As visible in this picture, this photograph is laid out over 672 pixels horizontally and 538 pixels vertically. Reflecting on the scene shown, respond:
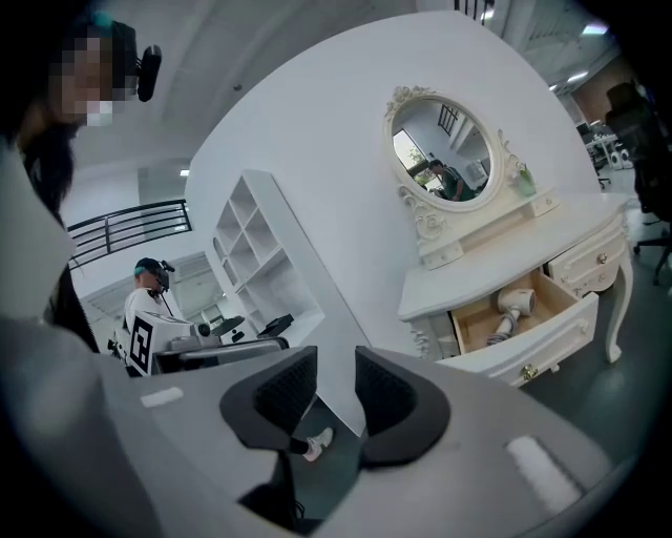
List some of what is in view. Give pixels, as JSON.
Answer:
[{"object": "hair dryer", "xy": [513, 306]}, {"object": "drawer", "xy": [525, 352]}]

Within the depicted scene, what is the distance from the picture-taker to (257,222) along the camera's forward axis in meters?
1.008

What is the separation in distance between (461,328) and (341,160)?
0.966 m

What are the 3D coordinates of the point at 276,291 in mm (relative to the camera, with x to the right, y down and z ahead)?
(-554, 204, 1407)

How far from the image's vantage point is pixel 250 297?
4.359 feet

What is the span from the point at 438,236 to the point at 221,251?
5.583 ft

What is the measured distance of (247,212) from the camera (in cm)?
106.4

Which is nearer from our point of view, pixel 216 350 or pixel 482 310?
pixel 216 350

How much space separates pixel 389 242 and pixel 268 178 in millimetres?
963

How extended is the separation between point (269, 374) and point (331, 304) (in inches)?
37.20

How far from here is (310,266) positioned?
99.0cm

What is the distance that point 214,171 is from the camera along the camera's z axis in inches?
55.00

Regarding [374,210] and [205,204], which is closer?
[374,210]

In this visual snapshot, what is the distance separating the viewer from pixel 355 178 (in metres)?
0.801

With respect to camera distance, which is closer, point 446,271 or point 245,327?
point 446,271

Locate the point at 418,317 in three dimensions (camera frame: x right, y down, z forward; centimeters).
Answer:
(25.4, 15.0, 45.1)

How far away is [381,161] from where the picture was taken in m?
0.704

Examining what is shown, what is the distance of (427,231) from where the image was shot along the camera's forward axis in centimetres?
68.7
